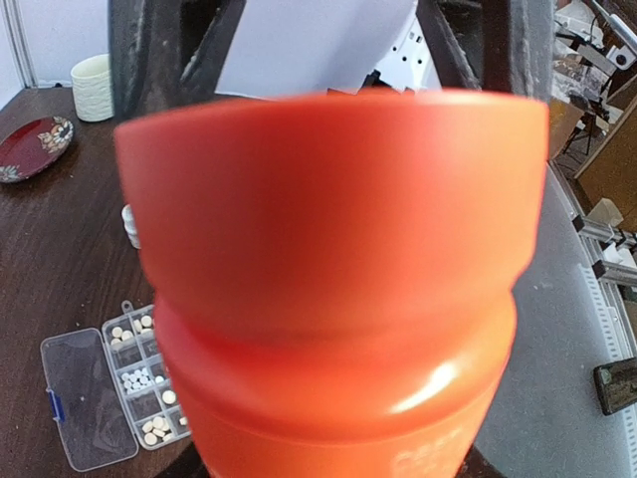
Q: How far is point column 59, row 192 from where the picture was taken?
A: I'd estimate 13.9 inches.
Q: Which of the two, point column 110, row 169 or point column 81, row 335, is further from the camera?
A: Point column 110, row 169 is further.
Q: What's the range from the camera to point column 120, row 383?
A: It's about 9.9 inches away.
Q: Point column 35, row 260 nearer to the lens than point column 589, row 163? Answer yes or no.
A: yes
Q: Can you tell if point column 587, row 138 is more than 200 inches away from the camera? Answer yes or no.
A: no
